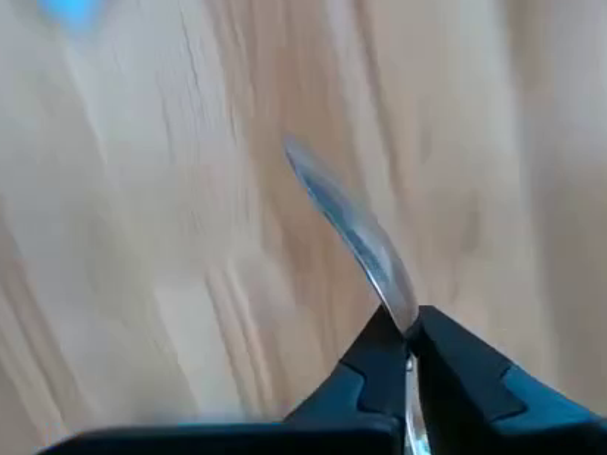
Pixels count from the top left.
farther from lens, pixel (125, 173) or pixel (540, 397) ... pixel (125, 173)
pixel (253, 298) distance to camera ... 0.173 metres
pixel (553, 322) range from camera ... 0.176 metres
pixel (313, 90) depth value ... 0.162 metres
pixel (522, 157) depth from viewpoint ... 0.166 metres
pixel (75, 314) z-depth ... 0.173 metres
